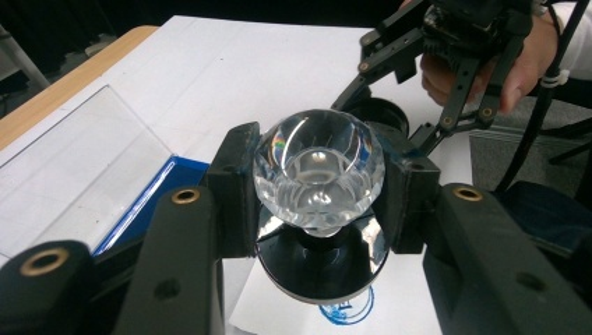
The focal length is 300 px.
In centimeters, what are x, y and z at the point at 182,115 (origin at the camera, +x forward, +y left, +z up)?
(36.3, 13.6, 6.3)

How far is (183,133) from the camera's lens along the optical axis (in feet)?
1.12

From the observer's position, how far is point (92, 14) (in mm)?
1785

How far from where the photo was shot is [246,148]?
3.53 inches

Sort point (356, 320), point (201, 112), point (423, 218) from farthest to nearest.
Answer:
1. point (201, 112)
2. point (356, 320)
3. point (423, 218)

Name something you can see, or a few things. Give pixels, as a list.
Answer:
- stamp [319,170]

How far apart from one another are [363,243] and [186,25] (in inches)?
21.43

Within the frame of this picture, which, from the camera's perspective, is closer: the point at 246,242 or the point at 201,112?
the point at 246,242

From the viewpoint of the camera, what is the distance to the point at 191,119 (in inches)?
14.02

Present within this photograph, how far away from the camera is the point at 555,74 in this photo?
24.7cm

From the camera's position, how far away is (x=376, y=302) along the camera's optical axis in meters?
0.21

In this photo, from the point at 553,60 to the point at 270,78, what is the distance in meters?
0.29

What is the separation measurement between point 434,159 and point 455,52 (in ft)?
0.38

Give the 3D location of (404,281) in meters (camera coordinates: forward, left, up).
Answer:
(0.216, -0.078, -0.082)

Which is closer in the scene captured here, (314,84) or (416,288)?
(416,288)

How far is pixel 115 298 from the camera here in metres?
0.06

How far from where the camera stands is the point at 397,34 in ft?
0.75

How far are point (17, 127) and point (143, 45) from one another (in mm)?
211
